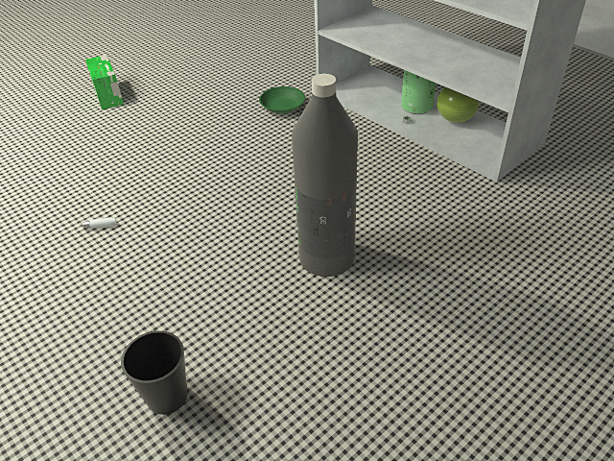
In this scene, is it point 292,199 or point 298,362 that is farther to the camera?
point 292,199

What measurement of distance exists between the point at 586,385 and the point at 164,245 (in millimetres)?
654

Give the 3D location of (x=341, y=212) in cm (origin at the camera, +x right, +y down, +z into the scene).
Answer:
(4.8, -2.5, 82.7)

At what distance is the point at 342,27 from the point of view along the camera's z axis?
1209 millimetres

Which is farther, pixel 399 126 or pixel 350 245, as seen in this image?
pixel 399 126

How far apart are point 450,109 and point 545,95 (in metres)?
0.182

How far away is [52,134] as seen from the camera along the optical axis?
1227 mm

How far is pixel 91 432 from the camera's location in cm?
73.5

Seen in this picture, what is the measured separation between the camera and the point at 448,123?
1191 millimetres

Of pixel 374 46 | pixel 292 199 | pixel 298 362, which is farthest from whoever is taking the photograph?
pixel 374 46

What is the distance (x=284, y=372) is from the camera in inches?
31.04

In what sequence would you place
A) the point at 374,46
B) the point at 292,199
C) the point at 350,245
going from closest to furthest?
the point at 350,245
the point at 292,199
the point at 374,46

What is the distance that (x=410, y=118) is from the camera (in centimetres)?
119.4

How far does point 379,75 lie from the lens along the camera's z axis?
1.343 metres

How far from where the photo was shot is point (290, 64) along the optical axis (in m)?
1.411

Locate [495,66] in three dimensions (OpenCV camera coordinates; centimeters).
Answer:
(34.0, -29.5, 106.8)

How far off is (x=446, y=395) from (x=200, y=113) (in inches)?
31.37

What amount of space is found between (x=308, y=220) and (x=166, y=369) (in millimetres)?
278

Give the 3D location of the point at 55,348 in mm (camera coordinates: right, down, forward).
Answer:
(-353, 165, 831)

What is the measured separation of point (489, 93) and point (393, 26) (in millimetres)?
304

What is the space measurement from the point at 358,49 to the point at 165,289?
593mm

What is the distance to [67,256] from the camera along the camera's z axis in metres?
0.963
